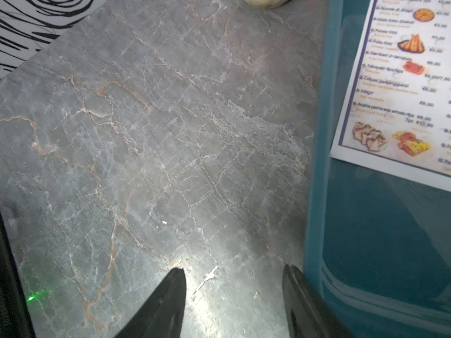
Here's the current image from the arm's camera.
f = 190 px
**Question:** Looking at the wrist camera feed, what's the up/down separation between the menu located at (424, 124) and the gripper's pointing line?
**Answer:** 1.9 inches up

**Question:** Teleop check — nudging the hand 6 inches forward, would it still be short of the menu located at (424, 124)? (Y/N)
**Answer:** N

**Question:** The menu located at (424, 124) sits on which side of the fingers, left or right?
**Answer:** Right

